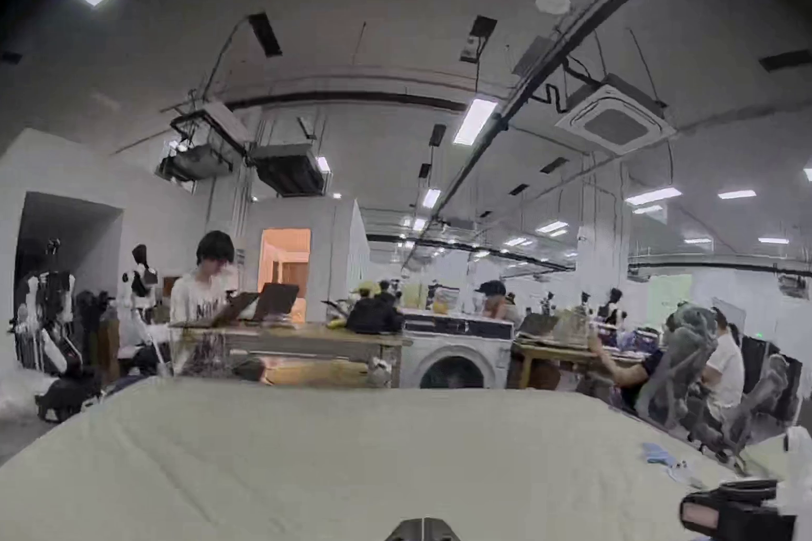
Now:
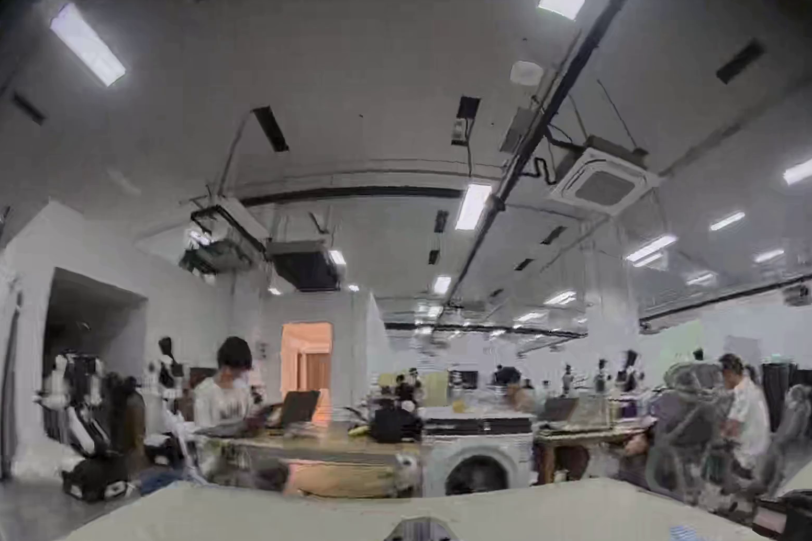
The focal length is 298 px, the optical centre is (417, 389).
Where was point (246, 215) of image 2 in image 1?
[230, 119]
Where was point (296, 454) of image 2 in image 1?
[272, 344]
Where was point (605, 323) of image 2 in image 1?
[595, 260]
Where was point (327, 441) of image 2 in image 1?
[304, 331]
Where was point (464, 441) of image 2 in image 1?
[442, 339]
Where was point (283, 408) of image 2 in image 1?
[260, 299]
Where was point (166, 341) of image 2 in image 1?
[141, 249]
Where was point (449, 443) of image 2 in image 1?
[428, 340]
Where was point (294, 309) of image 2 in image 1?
[274, 215]
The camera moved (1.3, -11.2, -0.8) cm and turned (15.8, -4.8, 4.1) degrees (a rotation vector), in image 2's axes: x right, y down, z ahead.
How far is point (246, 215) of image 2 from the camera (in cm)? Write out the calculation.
Match in image 1: (230, 119)
Lens distortion: too large to triangulate
Depth by eye: about 335.4 cm
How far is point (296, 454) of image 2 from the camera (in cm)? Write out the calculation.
Match in image 1: (272, 344)
Lens distortion: too large to triangulate
Depth by eye: about 118.9 cm
